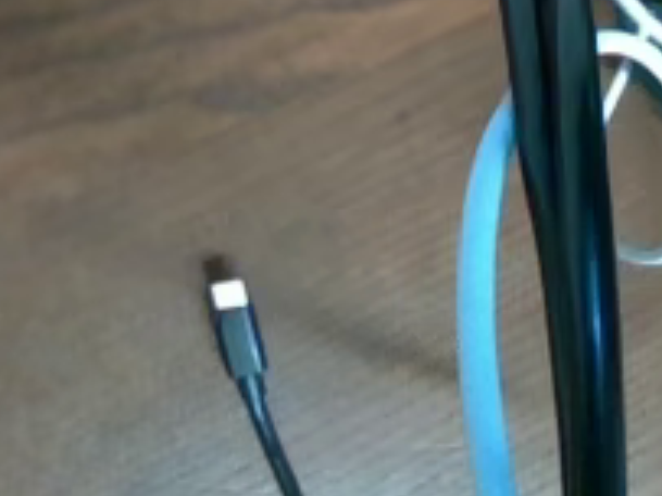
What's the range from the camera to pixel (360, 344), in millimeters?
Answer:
296mm
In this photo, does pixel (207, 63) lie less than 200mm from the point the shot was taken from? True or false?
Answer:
false
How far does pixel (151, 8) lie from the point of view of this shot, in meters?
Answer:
0.296m
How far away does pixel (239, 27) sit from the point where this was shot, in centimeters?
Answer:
29.9cm
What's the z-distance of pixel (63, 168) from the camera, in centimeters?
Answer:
29.1cm
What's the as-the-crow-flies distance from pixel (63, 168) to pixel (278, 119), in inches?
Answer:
2.1in
